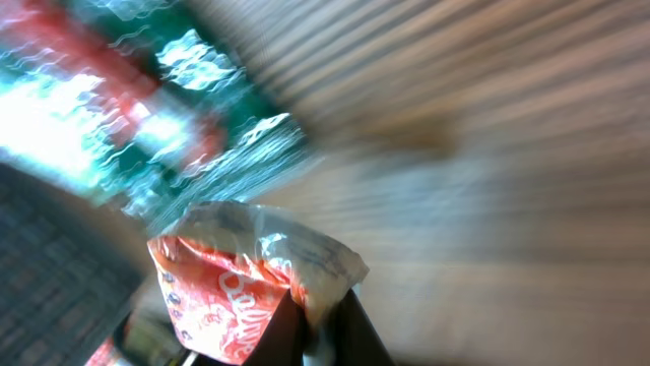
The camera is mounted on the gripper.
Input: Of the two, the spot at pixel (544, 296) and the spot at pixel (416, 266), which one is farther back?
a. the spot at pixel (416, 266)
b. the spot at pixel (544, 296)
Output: a. the spot at pixel (416, 266)
